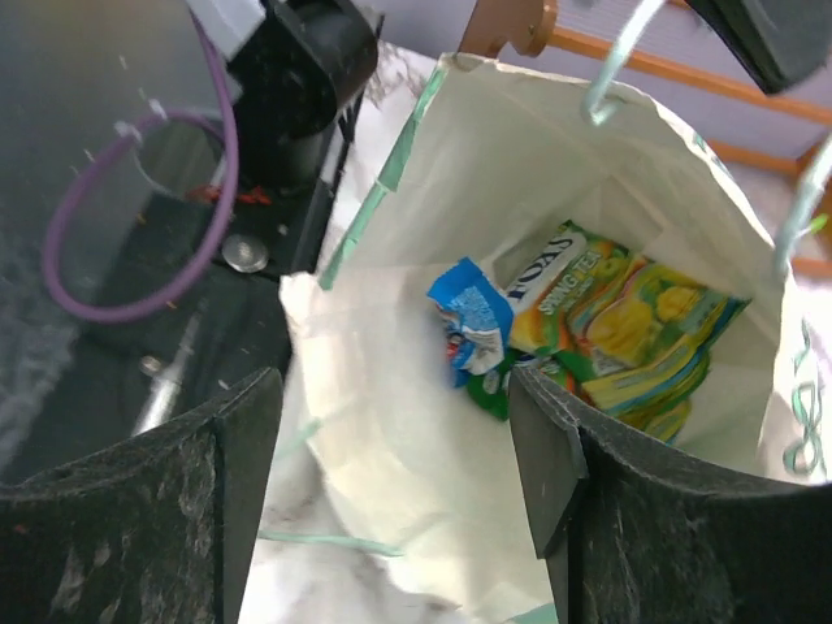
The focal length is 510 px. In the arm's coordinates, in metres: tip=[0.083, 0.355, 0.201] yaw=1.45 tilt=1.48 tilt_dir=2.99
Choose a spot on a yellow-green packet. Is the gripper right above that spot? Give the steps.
Yellow-green packet: pixel (624, 326)
Where the gripper would land: (339, 482)
Error right in the picture ≈ 0.190 m
Error up in the picture ≈ 0.120 m
Picture right, in the arm's axes = (cos(yaw), sin(yaw)) = (cos(1.45), sin(1.45)) = (0.121, 0.993)
Picture up, in the arm's axes = (-sin(yaw), cos(yaw)) = (-0.993, 0.121)
Move = error right × picture right + error up × picture up = 0.190 × (0.121, 0.993) + 0.120 × (-0.993, 0.121) = (-0.096, 0.203) m
New position = tip + move = (0.083, 0.355) + (-0.096, 0.203) = (-0.013, 0.558) m
Distance to move = √((-0.096)² + 0.203²) = 0.225 m
Lined up (within 0.02 m)? 0.225 ≥ 0.02, so no
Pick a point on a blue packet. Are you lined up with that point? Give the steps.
Blue packet: pixel (471, 319)
Where the gripper would land: (339, 482)
Error right in the picture ≈ 0.062 m
Error up in the picture ≈ 0.085 m
Picture right, in the arm's axes = (cos(yaw), sin(yaw)) = (cos(1.45), sin(1.45)) = (0.121, 0.993)
Picture up, in the arm's axes = (-sin(yaw), cos(yaw)) = (-0.993, 0.121)
Move = error right × picture right + error up × picture up = 0.062 × (0.121, 0.993) + 0.085 × (-0.993, 0.121) = (-0.077, 0.072) m
New position = tip + move = (0.083, 0.355) + (-0.077, 0.072) = (0.006, 0.427) m
Distance to move = √((-0.077)² + 0.072²) = 0.105 m
Lined up (within 0.02 m)? 0.105 ≥ 0.02, so no
